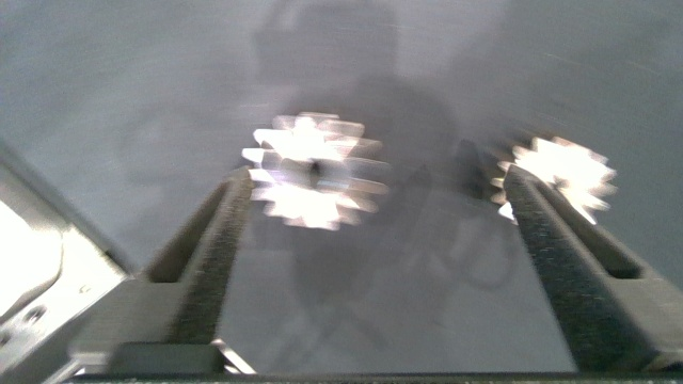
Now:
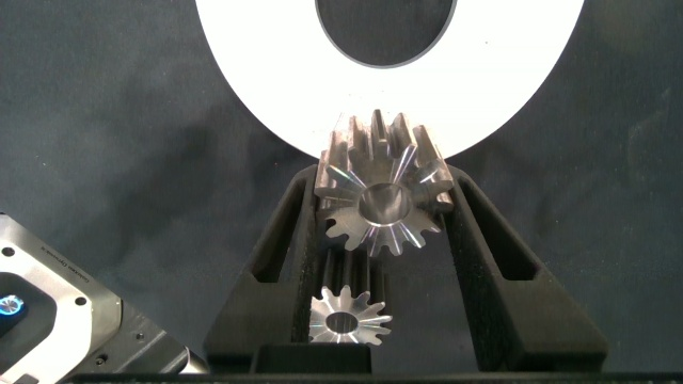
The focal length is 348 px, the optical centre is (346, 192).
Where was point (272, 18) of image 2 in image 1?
out of view
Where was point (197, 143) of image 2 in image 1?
out of view
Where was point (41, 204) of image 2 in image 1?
out of view
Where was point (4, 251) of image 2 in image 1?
out of view
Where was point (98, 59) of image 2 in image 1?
out of view
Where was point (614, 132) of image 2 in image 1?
out of view
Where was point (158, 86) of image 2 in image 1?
out of view
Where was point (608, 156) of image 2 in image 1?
out of view
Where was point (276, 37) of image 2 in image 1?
out of view
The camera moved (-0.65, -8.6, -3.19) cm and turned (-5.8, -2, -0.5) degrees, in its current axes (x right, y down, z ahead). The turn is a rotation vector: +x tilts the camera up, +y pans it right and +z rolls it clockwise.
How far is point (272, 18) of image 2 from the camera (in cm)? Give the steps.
Same point in image 1: out of view, so can't triangulate
Depth ≈ 13.0 cm
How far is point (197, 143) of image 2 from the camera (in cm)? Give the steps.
Same point in image 1: out of view, so can't triangulate
Depth ≈ 16.1 cm
